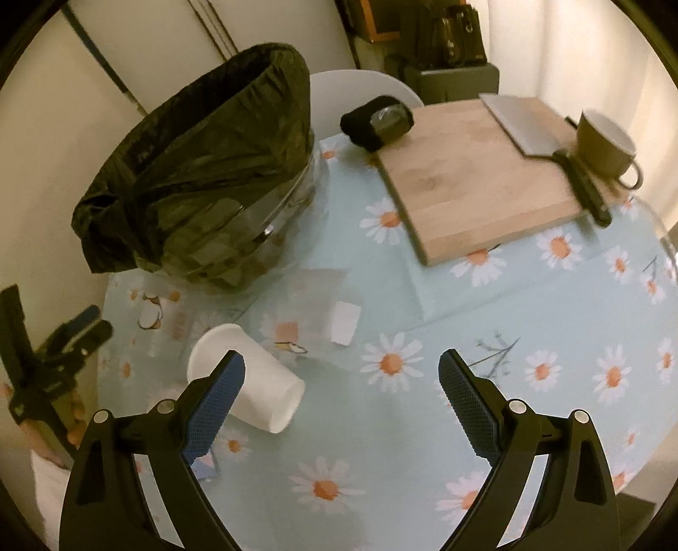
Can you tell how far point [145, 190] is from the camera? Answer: 11 cm
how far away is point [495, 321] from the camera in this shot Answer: 20 cm
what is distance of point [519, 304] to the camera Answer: 20 cm
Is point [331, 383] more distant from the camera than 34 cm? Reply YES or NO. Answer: NO
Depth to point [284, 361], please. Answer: 24 cm
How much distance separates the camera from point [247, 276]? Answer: 24 cm
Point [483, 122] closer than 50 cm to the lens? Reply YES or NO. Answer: YES
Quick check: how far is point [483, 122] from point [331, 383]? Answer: 39 cm
